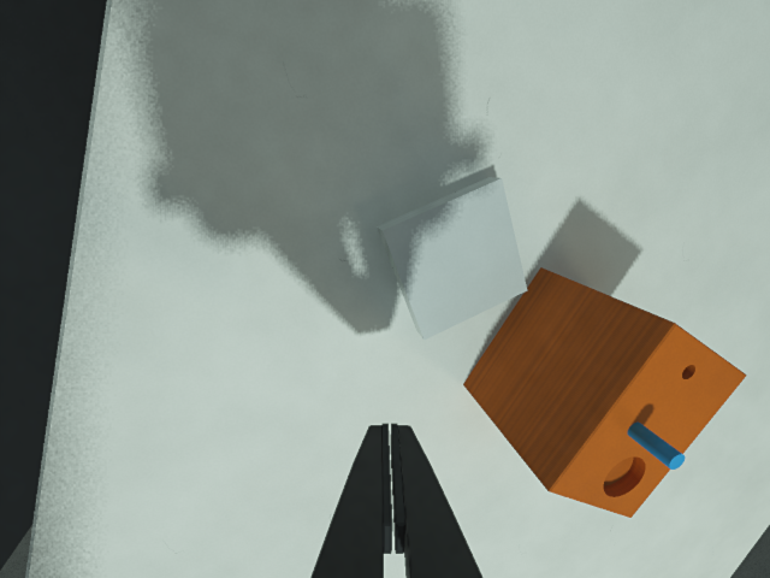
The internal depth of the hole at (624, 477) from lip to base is 0.5 cm.
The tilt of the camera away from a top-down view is 24 deg.
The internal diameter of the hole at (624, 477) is 1.8 cm.
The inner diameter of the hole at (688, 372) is 0.6 cm.
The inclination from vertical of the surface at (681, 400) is 90 deg.
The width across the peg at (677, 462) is 0.6 cm.
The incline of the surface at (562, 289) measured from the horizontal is 90 deg.
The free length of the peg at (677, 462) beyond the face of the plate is 1.5 cm.
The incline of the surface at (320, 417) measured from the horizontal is 0 deg.
